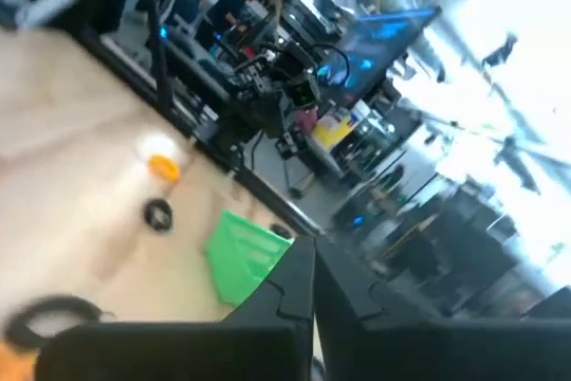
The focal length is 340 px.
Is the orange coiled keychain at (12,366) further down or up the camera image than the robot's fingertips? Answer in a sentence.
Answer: In the camera image, the orange coiled keychain at (12,366) appears further down.
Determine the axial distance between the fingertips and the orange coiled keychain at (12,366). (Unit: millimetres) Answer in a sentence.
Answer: Only counting the approach direction, the orange coiled keychain at (12,366) is forward of the fingertip plane by 55mm.
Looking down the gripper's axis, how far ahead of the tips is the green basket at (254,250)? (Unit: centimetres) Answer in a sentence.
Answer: In the pointing direction, the distance still to close between the jaws and the green basket at (254,250) is 36cm.
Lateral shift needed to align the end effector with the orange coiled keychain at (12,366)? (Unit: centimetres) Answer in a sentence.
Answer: The TCP must translate sideways to align with the orange coiled keychain at (12,366), by 17cm left.
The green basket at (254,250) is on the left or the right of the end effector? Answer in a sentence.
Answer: The green basket at (254,250) is positioned to the gripper's left.
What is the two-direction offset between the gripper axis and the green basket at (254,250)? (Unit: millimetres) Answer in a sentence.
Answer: The alignment correction needed for the green basket at (254,250) in the gripper frame is 51mm left and 210mm down.
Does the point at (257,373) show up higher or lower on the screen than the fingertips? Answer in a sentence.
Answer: In the frame, the point at (257,373) appears lower than the fingertips.
